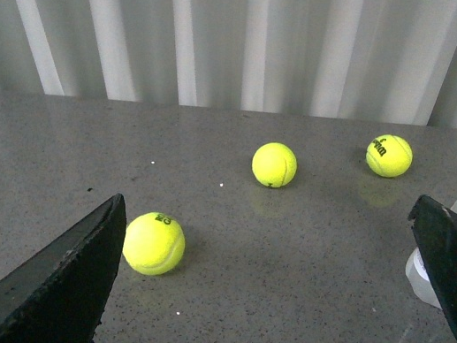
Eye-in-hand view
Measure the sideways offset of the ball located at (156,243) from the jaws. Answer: Close to 9.0 centimeters to the left.
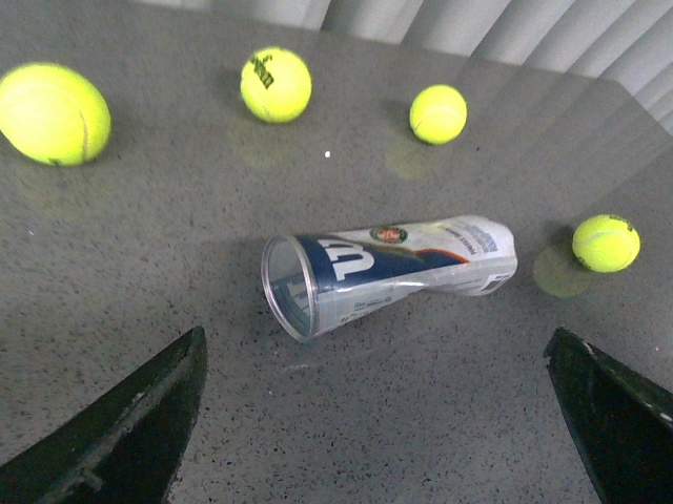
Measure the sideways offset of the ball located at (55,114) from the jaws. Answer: Close to 18.9 centimeters to the left.
